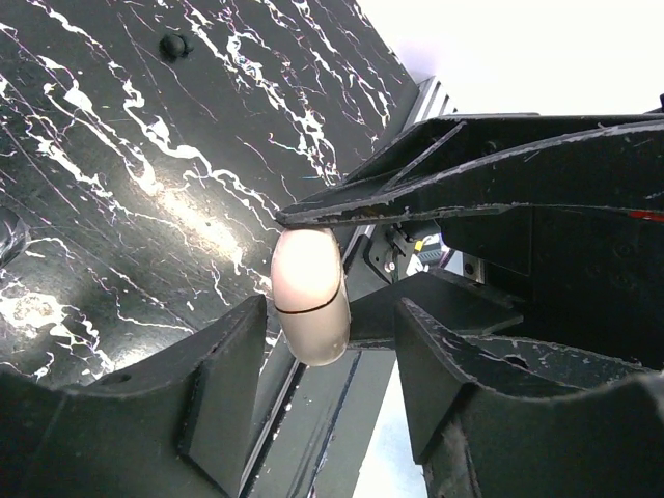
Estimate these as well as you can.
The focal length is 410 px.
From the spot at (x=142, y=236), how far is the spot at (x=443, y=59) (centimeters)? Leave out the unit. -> 58.9
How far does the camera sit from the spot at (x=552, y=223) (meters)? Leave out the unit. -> 0.140
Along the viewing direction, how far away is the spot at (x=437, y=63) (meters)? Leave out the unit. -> 0.693
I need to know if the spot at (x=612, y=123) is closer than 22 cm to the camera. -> Yes.
